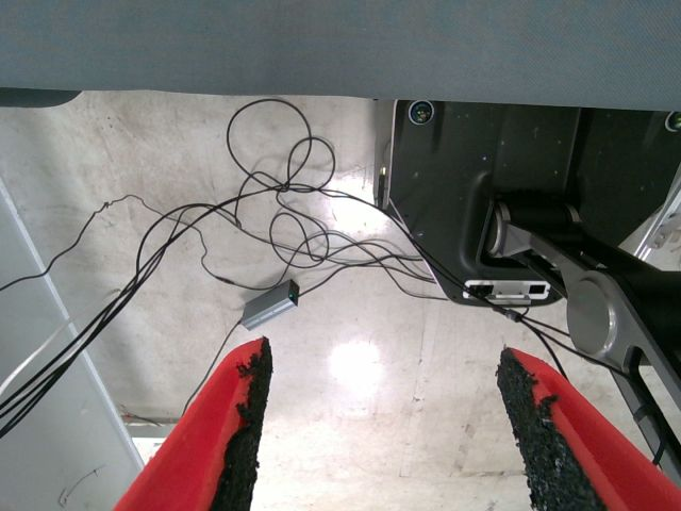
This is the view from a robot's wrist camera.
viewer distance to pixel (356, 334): 1561 mm.
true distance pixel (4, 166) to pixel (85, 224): 248 mm.
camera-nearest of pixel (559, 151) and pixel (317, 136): Pixel (559, 151).
